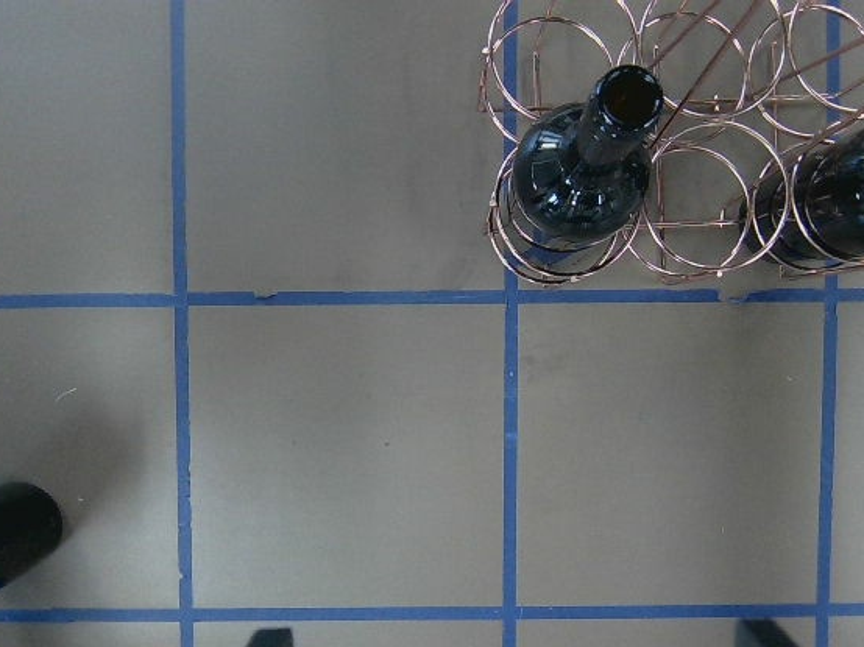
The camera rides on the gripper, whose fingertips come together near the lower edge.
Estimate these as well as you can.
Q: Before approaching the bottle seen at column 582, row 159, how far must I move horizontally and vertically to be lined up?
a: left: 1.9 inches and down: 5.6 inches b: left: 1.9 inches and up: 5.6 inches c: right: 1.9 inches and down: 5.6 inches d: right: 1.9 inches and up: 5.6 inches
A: d
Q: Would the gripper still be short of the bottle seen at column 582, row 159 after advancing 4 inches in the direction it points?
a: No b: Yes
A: b
